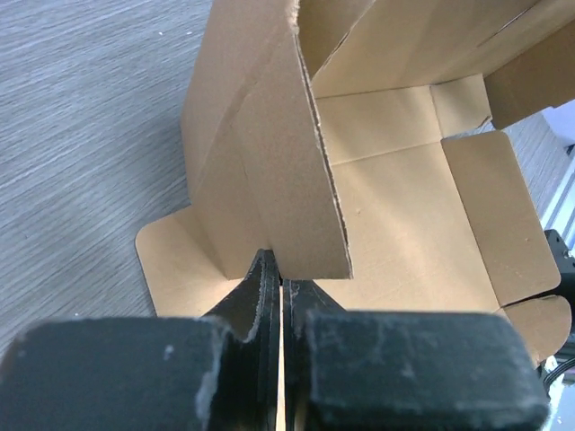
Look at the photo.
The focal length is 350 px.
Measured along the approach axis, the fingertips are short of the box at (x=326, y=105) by 7.0 inches.
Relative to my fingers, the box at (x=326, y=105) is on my right.
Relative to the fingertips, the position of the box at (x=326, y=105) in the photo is higher.
